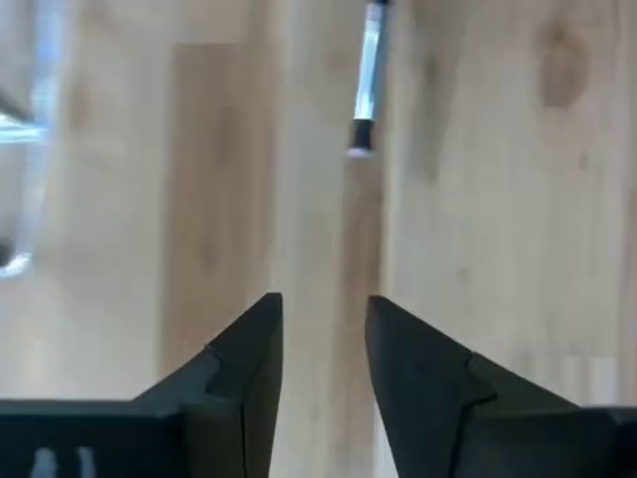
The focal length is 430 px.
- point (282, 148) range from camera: 16.8cm.
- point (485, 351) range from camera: 16.6cm.
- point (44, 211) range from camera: 17.0cm.
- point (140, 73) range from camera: 17.0cm.
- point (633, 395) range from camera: 16.4cm.
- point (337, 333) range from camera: 16.7cm.
